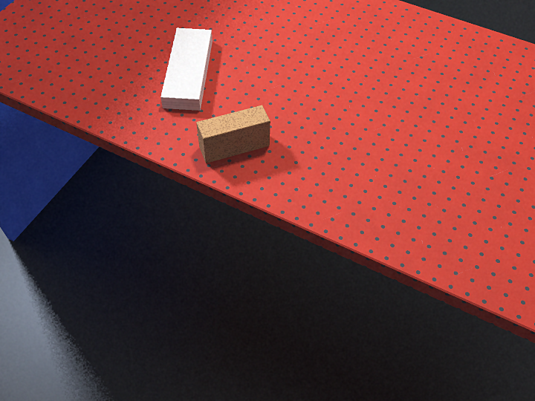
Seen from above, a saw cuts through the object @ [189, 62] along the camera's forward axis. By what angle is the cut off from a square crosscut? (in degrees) 86 deg
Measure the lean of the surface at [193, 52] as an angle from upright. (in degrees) 90 deg
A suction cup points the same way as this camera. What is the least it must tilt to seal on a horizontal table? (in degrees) 35 deg
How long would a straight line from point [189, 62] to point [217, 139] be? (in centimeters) 19.9 cm
